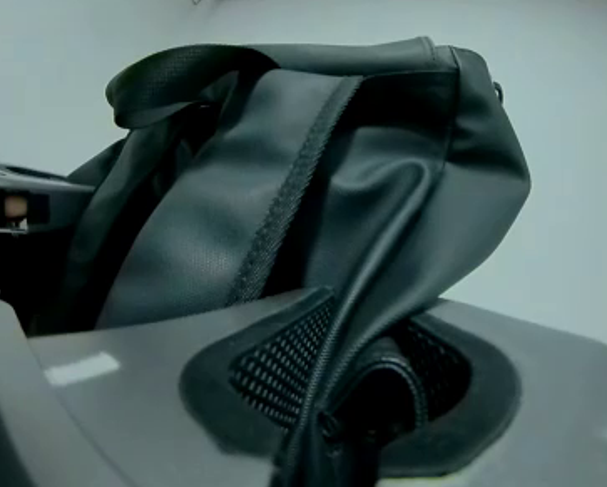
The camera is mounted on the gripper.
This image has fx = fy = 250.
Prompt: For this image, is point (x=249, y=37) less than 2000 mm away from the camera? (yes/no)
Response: yes

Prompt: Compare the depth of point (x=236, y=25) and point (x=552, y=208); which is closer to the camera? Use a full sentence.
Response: Looking at point (x=236, y=25) and point (x=552, y=208), the camera sits closer to point (x=552, y=208).

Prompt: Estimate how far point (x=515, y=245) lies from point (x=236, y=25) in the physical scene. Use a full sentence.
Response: The direct distance between point (x=236, y=25) and point (x=515, y=245) works out to 1692 mm.

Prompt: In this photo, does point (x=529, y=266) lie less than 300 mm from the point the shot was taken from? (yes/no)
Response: no

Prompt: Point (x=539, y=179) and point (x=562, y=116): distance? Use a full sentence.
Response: The distance separating point (x=539, y=179) and point (x=562, y=116) is roughly 263 mm.

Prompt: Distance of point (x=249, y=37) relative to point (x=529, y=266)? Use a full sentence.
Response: A straight line from point (x=529, y=266) to point (x=249, y=37) would be 1537 mm long.

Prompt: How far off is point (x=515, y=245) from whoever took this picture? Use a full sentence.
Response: Looking through the camera, point (x=515, y=245) is about 515 mm away.

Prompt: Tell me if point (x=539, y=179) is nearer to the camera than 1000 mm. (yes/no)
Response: yes

